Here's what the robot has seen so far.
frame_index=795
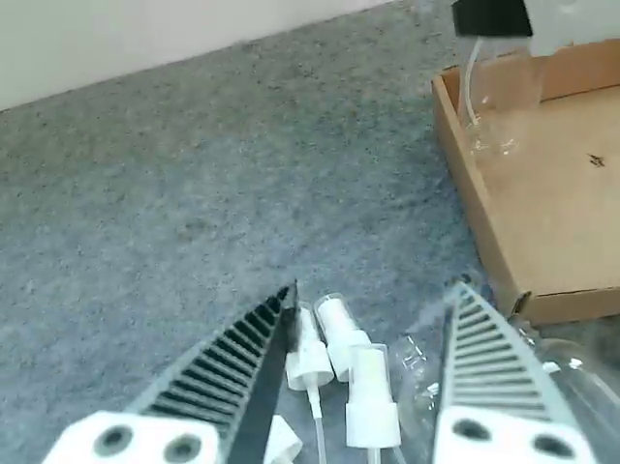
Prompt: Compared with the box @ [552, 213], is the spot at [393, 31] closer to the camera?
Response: No.

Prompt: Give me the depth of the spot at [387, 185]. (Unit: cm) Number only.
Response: 28.1

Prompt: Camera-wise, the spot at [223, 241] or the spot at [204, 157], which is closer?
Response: spot at [223, 241]

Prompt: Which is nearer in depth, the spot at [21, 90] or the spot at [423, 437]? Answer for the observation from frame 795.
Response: spot at [423, 437]

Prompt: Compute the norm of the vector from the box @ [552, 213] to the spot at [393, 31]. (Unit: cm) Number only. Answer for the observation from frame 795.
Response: 20.6

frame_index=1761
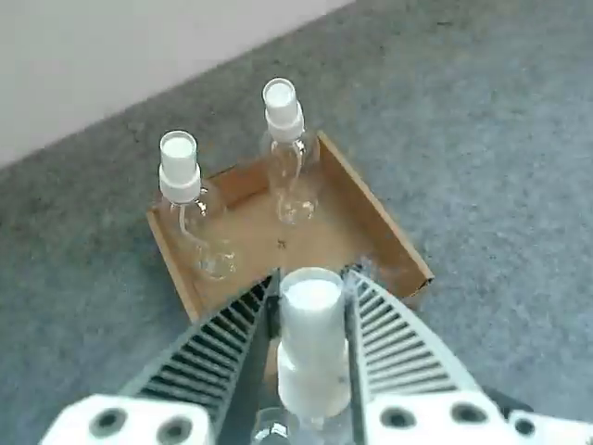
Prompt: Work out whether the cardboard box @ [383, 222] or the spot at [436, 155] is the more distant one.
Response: spot at [436, 155]

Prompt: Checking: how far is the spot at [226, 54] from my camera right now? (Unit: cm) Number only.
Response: 45.3

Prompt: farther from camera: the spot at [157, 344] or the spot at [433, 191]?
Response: spot at [433, 191]

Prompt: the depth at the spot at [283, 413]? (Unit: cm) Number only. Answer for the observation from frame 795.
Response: 21.8

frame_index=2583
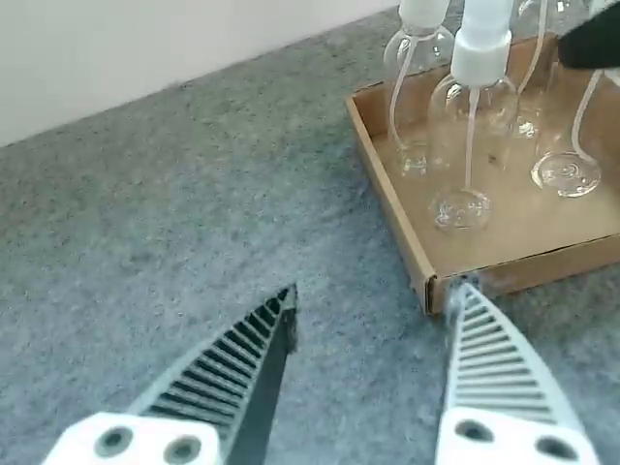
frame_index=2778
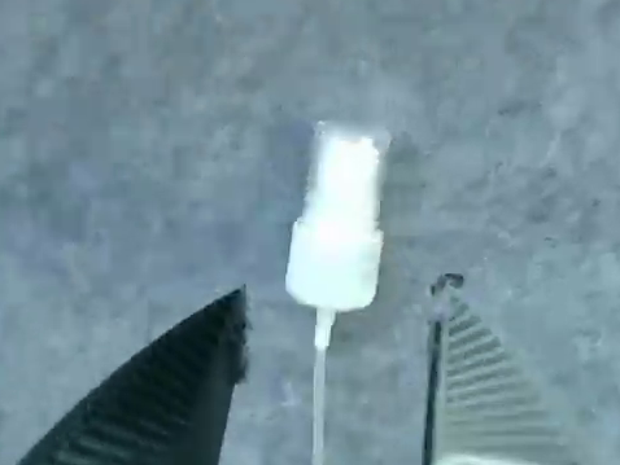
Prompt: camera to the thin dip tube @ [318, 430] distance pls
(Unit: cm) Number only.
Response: 18.4

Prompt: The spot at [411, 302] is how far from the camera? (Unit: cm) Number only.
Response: 16.4

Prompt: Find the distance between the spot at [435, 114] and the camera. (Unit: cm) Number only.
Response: 14.3

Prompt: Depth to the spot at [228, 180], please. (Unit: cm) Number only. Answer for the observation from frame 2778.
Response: 15.2

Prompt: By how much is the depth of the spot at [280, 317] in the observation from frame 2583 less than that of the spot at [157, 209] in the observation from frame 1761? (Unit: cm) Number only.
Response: 20.5

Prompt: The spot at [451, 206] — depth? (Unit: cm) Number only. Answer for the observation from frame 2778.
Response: 15.2

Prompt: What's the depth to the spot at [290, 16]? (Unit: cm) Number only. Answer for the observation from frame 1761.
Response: 46.7

